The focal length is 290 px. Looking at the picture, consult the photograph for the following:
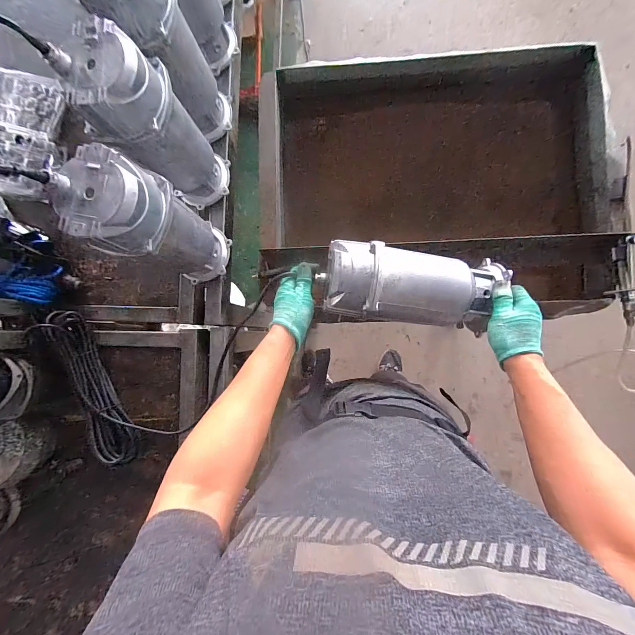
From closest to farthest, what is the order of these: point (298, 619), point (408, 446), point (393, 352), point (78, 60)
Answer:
point (298, 619)
point (408, 446)
point (78, 60)
point (393, 352)

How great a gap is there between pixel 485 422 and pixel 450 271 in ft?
3.840

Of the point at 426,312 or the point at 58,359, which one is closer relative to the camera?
the point at 426,312

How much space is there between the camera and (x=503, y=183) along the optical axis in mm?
737

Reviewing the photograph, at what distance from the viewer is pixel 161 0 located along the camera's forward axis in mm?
427

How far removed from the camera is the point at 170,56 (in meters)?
0.474

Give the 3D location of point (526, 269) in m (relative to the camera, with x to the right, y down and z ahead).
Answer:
(0.538, -0.124, 0.752)

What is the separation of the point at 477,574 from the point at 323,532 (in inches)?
3.85

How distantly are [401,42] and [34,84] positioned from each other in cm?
164.9

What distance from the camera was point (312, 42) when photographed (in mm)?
1528

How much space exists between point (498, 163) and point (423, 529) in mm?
851

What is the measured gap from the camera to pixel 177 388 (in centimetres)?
66.5

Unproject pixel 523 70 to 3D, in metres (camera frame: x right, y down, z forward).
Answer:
(0.472, -0.566, 0.668)

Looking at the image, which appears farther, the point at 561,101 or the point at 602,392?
the point at 602,392

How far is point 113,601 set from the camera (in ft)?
0.766

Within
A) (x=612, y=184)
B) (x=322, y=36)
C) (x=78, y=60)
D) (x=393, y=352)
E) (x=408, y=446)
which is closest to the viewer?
(x=408, y=446)

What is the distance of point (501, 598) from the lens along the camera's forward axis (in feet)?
0.545

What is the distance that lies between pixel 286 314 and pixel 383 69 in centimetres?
68.0

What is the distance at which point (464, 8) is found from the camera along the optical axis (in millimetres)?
1489

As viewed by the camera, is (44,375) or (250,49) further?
(250,49)

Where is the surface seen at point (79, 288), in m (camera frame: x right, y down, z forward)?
(-0.545, -0.066, 0.668)

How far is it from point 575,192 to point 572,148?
0.339 ft

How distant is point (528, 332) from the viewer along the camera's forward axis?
1.423ft
